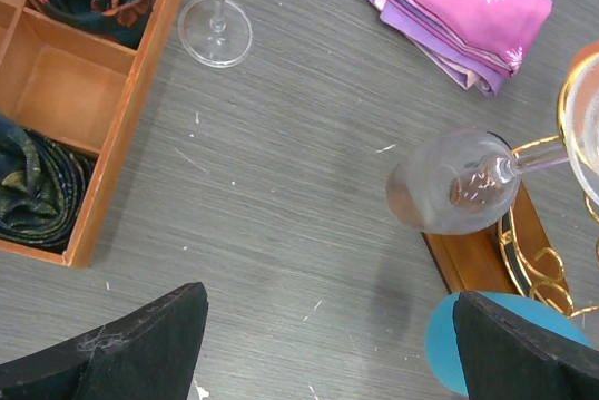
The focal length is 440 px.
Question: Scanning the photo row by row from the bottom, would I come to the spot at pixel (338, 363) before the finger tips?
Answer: yes

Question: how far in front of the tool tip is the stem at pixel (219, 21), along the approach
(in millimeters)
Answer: around 318mm

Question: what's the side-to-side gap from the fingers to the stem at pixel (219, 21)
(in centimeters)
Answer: 10.3cm left

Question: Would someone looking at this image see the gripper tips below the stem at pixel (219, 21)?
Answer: yes

